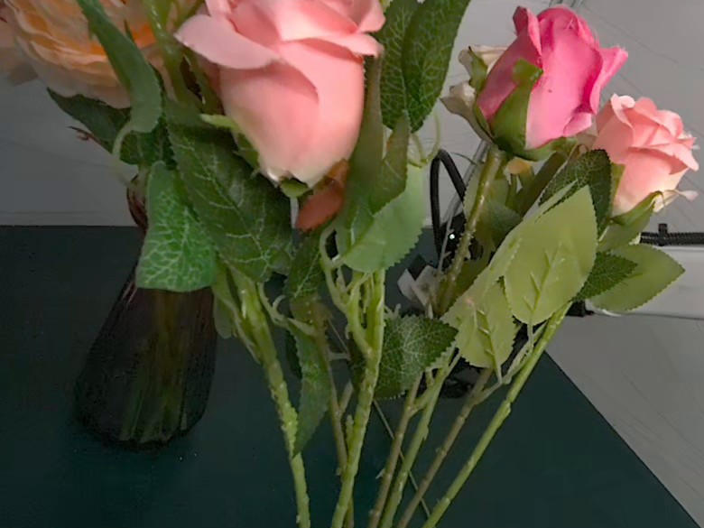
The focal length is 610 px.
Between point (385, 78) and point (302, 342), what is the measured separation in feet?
0.286

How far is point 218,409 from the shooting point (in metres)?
0.638

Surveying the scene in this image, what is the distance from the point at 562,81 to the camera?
0.225 m

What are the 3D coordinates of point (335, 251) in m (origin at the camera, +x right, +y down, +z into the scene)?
(-0.003, -0.004, 0.211)

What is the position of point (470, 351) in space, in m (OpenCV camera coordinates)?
(0.060, 0.040, 0.295)

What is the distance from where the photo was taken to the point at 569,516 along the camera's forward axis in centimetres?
66.6

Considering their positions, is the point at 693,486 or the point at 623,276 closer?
the point at 623,276

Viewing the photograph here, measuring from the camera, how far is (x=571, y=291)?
0.953 ft

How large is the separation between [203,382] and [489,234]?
353 millimetres

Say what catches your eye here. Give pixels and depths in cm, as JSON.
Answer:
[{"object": "dark vase", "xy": [151, 365], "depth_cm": 54.4}]

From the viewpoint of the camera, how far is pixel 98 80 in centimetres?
21.5

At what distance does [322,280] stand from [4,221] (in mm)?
640

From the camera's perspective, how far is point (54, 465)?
54.9 centimetres

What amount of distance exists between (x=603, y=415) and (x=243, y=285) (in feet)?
2.689

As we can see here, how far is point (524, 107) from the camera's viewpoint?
227 mm

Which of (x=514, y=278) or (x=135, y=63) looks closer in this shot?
(x=135, y=63)

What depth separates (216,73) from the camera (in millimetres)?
177

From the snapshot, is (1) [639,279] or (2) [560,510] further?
(2) [560,510]
